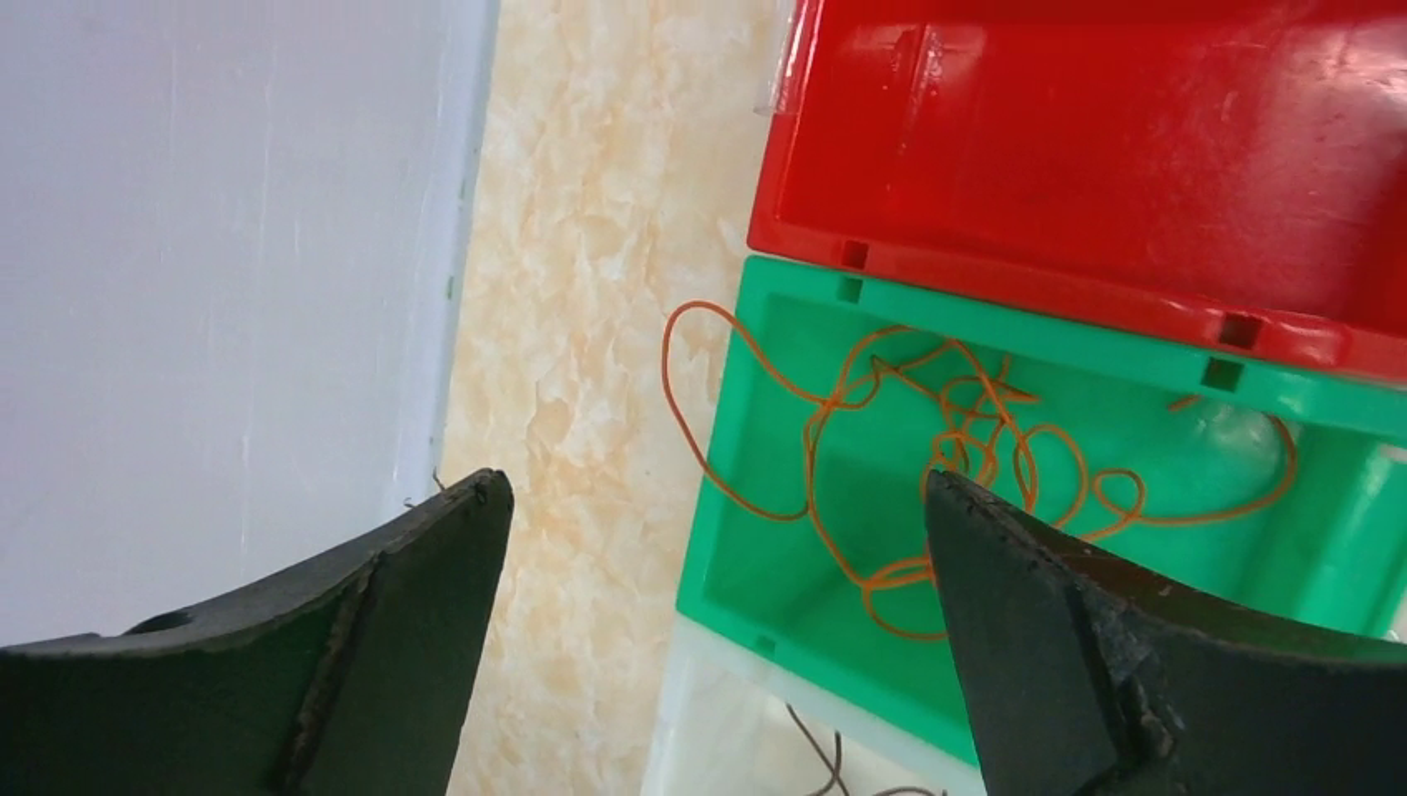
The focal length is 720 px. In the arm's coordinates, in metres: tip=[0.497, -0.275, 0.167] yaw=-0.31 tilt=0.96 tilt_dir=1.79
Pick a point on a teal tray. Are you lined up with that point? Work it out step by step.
Teal tray: at (1301, 559)
Where the gripper would land if it went straight down: (937, 426)
Gap right in the image ≈ 0.104 m
Gap up in the image ≈ -0.026 m
Image right, in the arm's axes = (cos(yaw), sin(yaw)) = (cos(-0.31), sin(-0.31)) = (0.952, -0.305)
Image up, in the arm's axes = (-sin(yaw), cos(yaw)) = (0.305, 0.952)
Move = gap right * image right + gap up * image up = 0.104 * (0.952, -0.305) + (-0.026) * (0.305, 0.952) = (0.091, -0.056) m
Target = tip + move = (0.497, -0.275) + (0.091, -0.056) = (0.588, -0.331) m
Distance to move = sqrt(0.091^2 + (-0.056)^2) = 0.107 m
Lined up (within 0.02 m)? 0.107 >= 0.02, so no
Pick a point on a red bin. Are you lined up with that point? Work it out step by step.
Red bin: at (1110, 165)
Where the gripper would land if it went straight down: (937, 426)
Gap right in the image ≈ 0.052 m
Gap up in the image ≈ 0.087 m
Image right, in the arm's axes = (cos(yaw), sin(yaw)) = (cos(-0.31), sin(-0.31)) = (0.952, -0.305)
Image up, in the arm's axes = (-sin(yaw), cos(yaw)) = (0.305, 0.952)
Move = gap right * image right + gap up * image up = 0.052 * (0.952, -0.305) + 0.087 * (0.305, 0.952) = (0.076, 0.067) m
Target = tip + move = (0.497, -0.275) + (0.076, 0.067) = (0.573, -0.208) m
Distance to move = sqrt(0.076^2 + 0.067^2) = 0.101 m
Lined up (within 0.02 m)? 0.101 >= 0.02, so no
